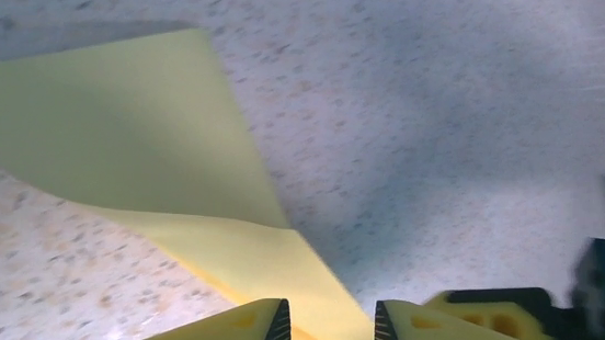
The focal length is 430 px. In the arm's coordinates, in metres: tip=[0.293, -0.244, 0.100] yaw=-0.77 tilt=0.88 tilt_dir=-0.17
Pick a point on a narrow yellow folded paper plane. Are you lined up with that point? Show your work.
Narrow yellow folded paper plane: pixel (140, 143)
Where the gripper would land if lowered vertically: (165, 253)
Gap right in the picture ≈ -0.009 m
Gap up in the picture ≈ 0.040 m
Picture right, in the arm's axes = (cos(yaw), sin(yaw)) = (cos(-0.77), sin(-0.77)) = (0.718, -0.696)
Picture up, in the arm's axes = (-sin(yaw), cos(yaw)) = (0.696, 0.718)
Move = gap right × picture right + gap up × picture up = -0.009 × (0.718, -0.696) + 0.040 × (0.696, 0.718) = (0.021, 0.035) m
New position = tip + move = (0.293, -0.244) + (0.021, 0.035) = (0.314, -0.209) m
Distance to move = √(0.021² + 0.035²) = 0.041 m
Lined up (within 0.02 m)? 0.041 ≥ 0.02, so no
